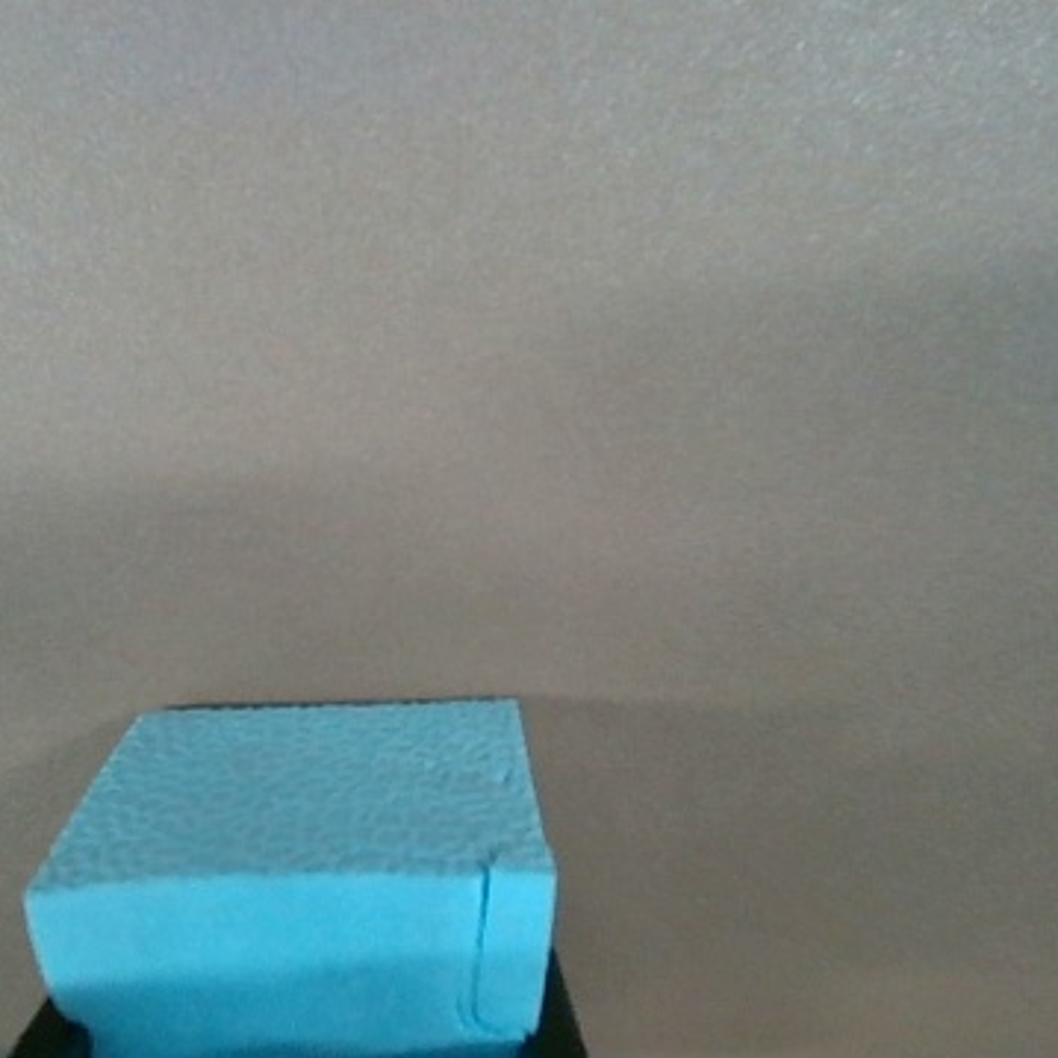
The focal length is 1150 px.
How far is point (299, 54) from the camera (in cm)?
15.5
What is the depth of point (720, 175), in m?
0.156
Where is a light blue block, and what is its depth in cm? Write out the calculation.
Position in the image: (293, 900)
Opposite edges: (57, 1000), (540, 1000)
Apparent size = 540 - 57 = 483 px
Real size ≈ 5.5 cm
Depth = focal length * real size / apparent size = 1150 * 5.5 / 483 = 13.1 cm
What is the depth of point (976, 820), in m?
0.181
